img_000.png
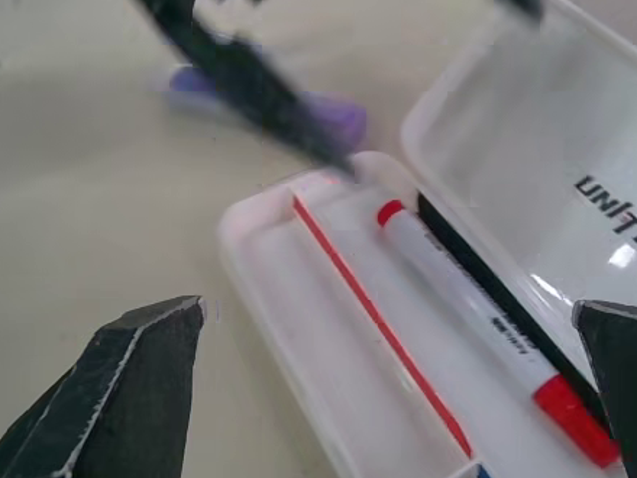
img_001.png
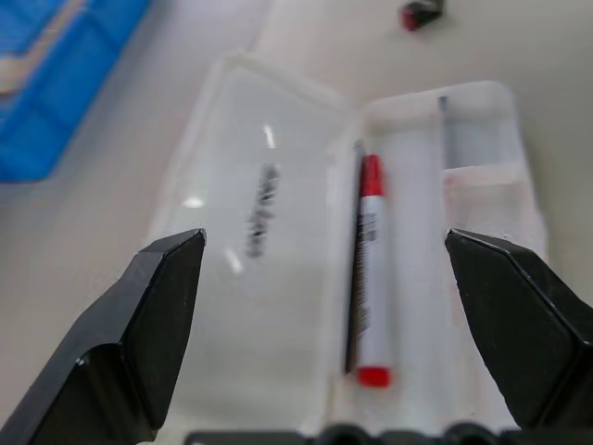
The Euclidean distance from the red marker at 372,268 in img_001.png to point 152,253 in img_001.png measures 5 in.
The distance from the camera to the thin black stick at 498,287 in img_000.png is 9 in.
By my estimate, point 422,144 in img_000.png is 10 in from the camera.
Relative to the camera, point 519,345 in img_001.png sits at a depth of 3 in.
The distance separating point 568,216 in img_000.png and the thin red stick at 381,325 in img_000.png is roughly 3 in.
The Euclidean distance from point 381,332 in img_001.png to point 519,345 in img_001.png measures 4 in.
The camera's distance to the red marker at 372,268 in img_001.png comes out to 7 in.
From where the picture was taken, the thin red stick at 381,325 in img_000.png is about 9 in away.
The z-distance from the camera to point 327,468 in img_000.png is 8 in.
